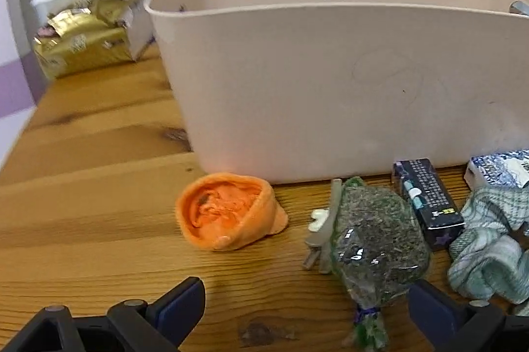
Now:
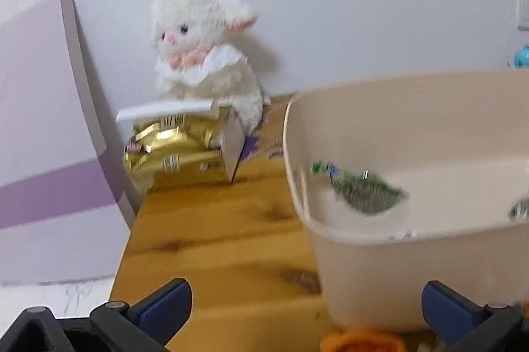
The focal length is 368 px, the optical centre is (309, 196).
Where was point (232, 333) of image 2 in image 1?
[100, 191]
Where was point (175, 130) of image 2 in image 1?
[86, 11]
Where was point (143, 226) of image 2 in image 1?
[45, 105]
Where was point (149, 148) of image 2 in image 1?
[61, 32]
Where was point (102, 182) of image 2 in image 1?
[23, 84]
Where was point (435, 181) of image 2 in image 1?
hidden
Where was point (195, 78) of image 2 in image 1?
out of view
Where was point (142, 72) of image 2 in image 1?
out of view
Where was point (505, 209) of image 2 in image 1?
hidden
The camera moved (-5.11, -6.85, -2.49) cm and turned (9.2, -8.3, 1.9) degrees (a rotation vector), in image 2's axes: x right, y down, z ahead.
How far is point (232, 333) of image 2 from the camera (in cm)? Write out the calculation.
Match in image 1: (100, 191)
Lens distortion: too large to triangulate
Estimated depth ≈ 26.8 cm
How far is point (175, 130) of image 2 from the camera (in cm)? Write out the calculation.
Match in image 1: (86, 11)
Lens distortion: too large to triangulate
Estimated depth ≈ 41.9 cm
